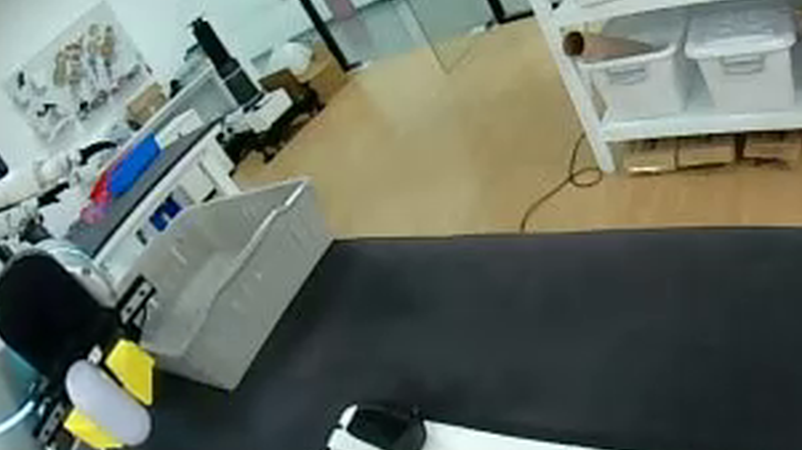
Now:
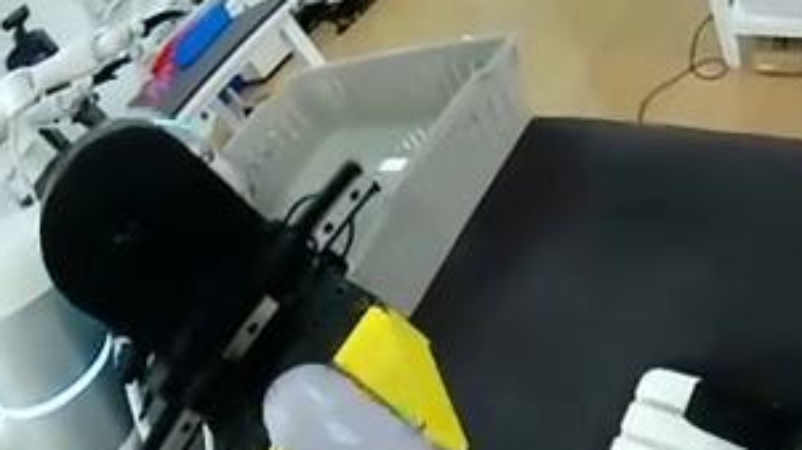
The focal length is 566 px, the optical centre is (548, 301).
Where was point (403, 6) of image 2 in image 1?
[326, 134]
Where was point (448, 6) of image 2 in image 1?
[367, 133]
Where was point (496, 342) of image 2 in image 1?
[278, 401]
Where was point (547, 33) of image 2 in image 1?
[446, 156]
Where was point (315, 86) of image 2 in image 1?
[195, 221]
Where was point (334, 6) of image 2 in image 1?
[260, 135]
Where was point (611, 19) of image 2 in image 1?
[503, 139]
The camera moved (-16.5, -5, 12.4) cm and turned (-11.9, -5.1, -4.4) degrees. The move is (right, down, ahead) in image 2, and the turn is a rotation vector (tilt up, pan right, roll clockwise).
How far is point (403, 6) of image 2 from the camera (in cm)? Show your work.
Match in image 1: (326, 134)
Lens distortion: too large to triangulate
Depth ~ 292.0 cm
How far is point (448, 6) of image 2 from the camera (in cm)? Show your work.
Match in image 1: (367, 133)
Lens distortion: too large to triangulate
Depth ~ 263.8 cm
